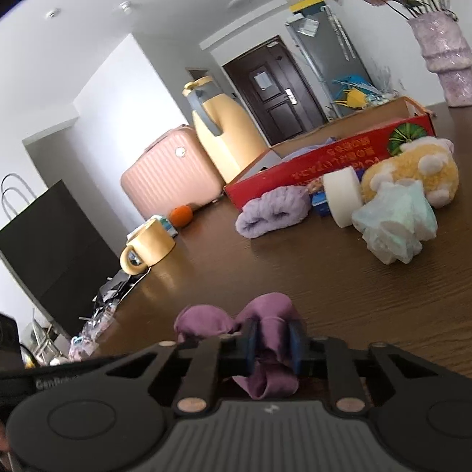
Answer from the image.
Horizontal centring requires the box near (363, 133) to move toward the left.
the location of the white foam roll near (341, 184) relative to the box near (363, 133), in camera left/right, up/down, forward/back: 0.047 m left, 0.086 m down and 0.048 m back
